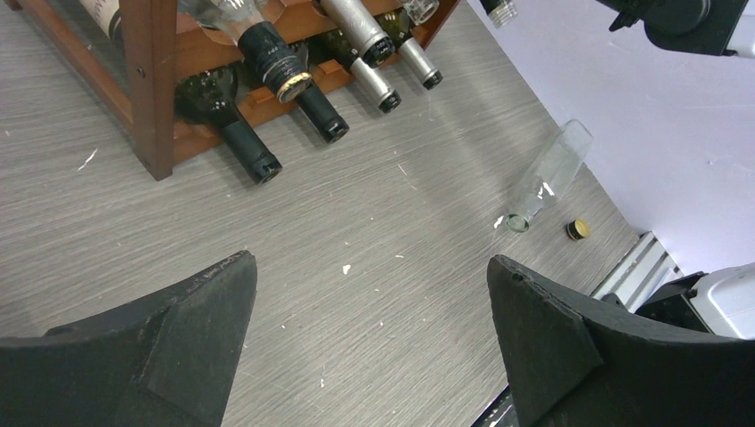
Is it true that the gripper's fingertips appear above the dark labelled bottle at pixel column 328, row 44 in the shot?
No.
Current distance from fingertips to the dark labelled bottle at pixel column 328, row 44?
Approx. 14.7 in.
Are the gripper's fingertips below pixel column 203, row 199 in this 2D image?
Yes.
